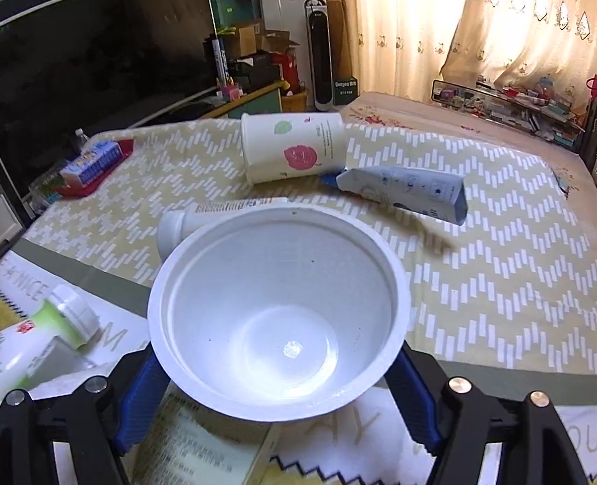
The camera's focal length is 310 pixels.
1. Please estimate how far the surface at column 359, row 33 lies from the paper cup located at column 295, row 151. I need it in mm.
2666
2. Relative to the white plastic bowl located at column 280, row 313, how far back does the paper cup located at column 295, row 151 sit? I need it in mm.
101
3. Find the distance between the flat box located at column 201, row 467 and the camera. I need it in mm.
89
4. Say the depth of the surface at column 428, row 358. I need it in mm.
88
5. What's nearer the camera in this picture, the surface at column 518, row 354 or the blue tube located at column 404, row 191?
surface at column 518, row 354
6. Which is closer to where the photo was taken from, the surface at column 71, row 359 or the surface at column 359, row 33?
surface at column 71, row 359
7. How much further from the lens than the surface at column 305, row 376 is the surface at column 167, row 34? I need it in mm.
1203
